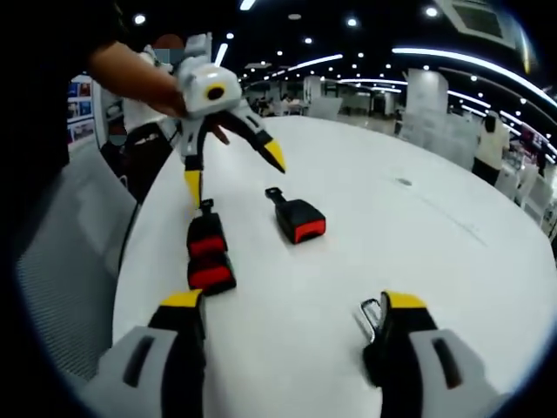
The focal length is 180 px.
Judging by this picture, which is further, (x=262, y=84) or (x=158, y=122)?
(x=262, y=84)

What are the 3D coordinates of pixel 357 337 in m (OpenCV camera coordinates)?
(0.065, 0.112, 0.129)

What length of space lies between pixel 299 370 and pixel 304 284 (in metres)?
0.092

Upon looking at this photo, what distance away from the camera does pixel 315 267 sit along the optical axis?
20.1 cm

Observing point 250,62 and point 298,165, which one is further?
point 250,62

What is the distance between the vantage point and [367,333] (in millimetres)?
130

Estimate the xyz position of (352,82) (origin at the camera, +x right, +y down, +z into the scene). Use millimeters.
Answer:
(2175, -4288, 4587)

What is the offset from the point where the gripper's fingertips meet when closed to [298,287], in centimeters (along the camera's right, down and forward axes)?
(1.0, 1.6, 5.5)

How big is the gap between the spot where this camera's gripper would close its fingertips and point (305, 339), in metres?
0.051

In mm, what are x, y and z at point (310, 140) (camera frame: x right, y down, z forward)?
(102, -300, 710)

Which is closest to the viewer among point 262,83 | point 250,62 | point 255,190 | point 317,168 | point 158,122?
point 255,190

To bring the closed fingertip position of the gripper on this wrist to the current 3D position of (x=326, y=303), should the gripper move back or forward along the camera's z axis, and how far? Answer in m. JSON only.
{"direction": "forward", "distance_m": 0.038}

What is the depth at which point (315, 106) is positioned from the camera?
1.548 metres

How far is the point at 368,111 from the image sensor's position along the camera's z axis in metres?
4.815

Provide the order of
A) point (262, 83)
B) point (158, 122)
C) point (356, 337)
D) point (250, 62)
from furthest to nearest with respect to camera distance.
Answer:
1. point (262, 83)
2. point (250, 62)
3. point (158, 122)
4. point (356, 337)

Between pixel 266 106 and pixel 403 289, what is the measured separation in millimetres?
6269

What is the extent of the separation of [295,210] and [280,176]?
18.4cm

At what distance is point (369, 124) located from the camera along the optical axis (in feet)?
14.624

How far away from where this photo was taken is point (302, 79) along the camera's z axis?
501.4 cm

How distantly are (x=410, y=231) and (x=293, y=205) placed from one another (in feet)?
0.620

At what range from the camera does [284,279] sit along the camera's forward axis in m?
0.190

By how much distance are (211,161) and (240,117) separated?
0.360 m

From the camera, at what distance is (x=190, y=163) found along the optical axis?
0.692 feet

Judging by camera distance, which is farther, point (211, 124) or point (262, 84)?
point (262, 84)

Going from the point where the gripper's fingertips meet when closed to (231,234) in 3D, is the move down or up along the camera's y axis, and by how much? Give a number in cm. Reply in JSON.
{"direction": "up", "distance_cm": 3.2}

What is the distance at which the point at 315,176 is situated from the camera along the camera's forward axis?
40.5cm

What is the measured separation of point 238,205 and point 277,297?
0.614 feet
